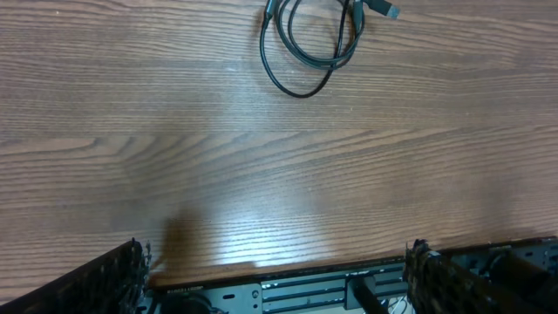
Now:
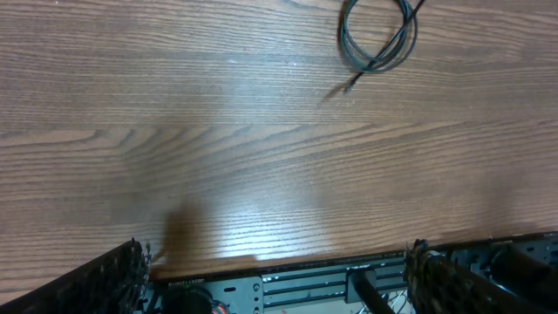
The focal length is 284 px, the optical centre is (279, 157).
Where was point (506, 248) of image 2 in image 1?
[504, 253]
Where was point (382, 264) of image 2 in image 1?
[381, 270]
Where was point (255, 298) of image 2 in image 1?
[254, 305]
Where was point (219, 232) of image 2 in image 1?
[218, 239]
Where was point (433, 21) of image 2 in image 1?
[429, 29]
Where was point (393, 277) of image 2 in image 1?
[392, 283]
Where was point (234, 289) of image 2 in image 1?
[233, 296]
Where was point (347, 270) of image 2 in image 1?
[346, 277]
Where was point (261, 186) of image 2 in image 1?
[260, 192]
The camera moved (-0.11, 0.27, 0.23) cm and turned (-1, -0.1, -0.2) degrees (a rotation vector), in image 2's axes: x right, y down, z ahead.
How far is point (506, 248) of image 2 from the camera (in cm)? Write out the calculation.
Match in image 1: (504, 253)
Lens distortion: small
With the camera's turn undone = (504, 253) rotated by (1, 0.1, 0.2) degrees = (503, 248)
Disparity in x = 503 − 506 = -3 px, too small to triangulate
Depth by eye ≈ 43.8 cm
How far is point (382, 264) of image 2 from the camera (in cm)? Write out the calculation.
Match in image 1: (381, 270)
Lens distortion: small
With the camera's turn undone = (381, 270) rotated by (1, 0.1, 0.2) degrees = (380, 265)
Disparity in x = 380 − 382 = -2 px, too small to triangulate
Depth by eye ≈ 43.3 cm
